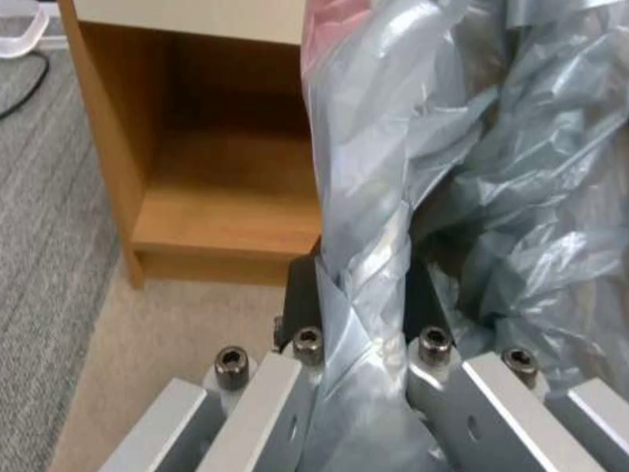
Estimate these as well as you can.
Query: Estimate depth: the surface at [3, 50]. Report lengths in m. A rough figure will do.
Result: 0.76 meters.
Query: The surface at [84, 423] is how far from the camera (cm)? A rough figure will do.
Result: 41 centimeters.
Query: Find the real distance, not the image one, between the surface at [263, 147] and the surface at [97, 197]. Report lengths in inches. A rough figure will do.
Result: 10 inches.
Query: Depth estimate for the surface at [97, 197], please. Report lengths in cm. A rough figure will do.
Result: 59 centimeters.
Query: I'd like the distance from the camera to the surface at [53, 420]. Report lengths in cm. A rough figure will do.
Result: 41 centimeters.
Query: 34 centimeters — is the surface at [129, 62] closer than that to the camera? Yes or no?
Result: No.
